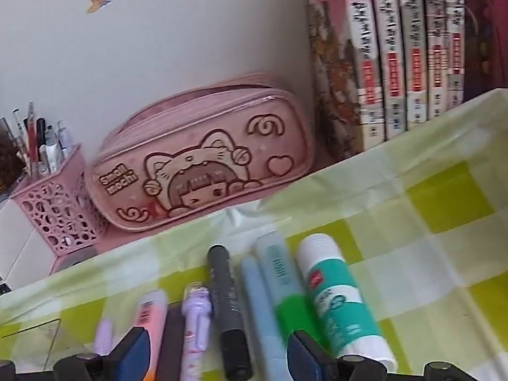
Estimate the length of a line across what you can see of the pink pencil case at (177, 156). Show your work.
Actual size ≈ 22.3 cm
Edges: (86, 188), (303, 114)
Apparent size = √((303 - 86)² + (188 - 114)²) = 229 px
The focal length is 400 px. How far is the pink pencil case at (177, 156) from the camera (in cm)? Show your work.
Distance from the camera = focal length × actual size / apparent size = 400 × 22.3 / 229 = 39.0 cm
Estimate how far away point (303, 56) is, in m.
0.393
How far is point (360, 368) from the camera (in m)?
0.095
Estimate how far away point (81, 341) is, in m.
0.328
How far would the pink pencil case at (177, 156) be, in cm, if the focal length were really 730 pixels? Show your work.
Distance from the camera = focal length × actual size / apparent size = 730 × 22.3 / 229 = 71.1 cm
